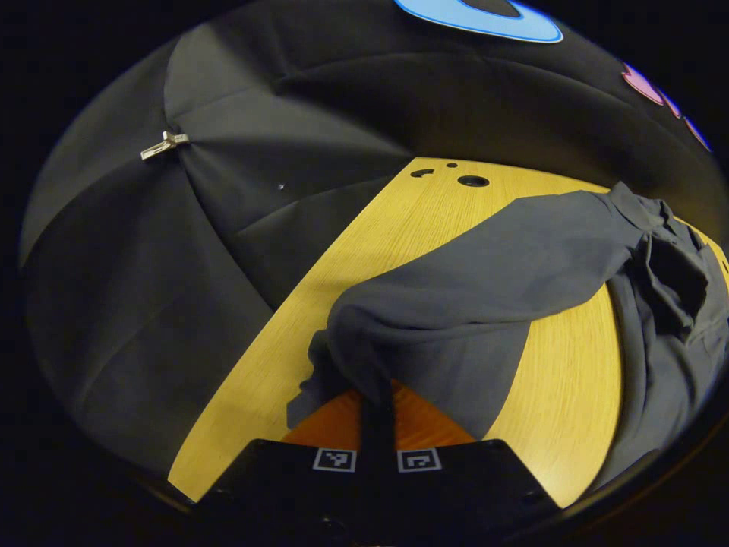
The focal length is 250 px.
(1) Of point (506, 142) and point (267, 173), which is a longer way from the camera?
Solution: point (267, 173)
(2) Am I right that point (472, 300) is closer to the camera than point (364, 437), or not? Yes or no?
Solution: no
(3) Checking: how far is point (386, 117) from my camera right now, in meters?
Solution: ~0.388 m
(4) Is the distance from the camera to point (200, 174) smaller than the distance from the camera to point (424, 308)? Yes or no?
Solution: no
